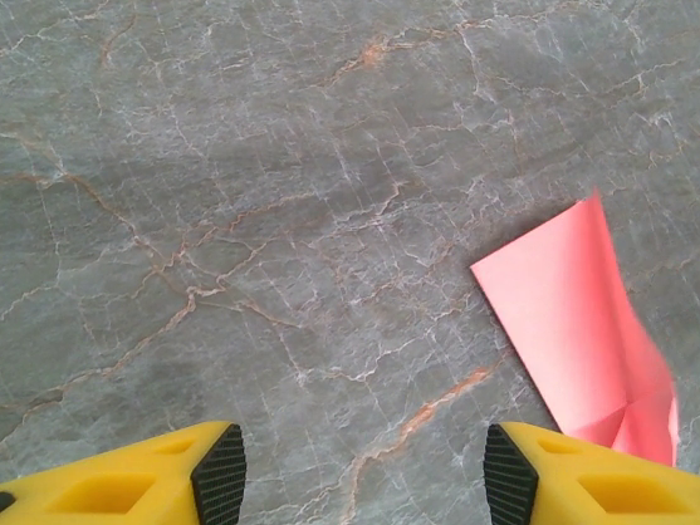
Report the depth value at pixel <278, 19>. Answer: 23.8cm
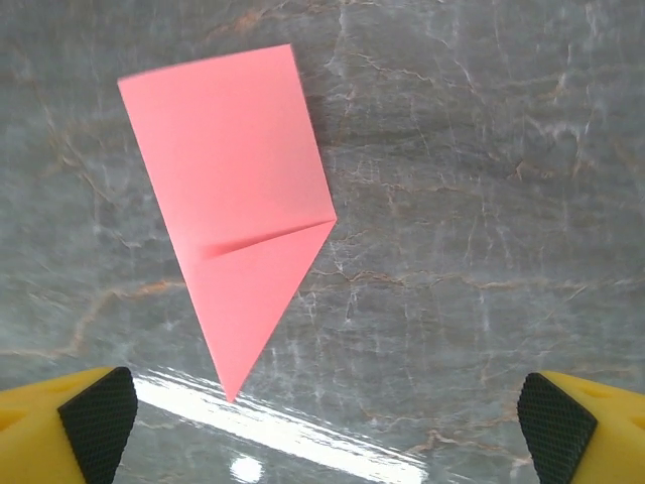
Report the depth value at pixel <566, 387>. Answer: 7.9cm
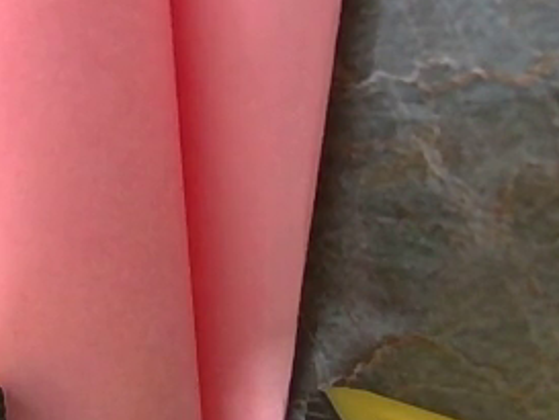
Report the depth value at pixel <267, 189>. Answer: 8.3cm
